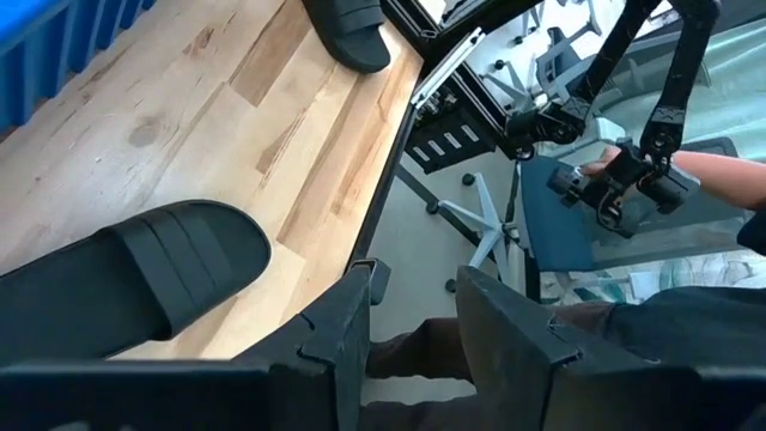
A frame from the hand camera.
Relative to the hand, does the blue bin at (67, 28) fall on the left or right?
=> left
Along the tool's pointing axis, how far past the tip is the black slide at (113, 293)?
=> 14.4 cm or so.
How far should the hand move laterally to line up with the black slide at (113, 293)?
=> Something like 20.7 cm to the left.
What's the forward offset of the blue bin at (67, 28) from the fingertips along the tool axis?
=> 14.8 cm along the approach axis.
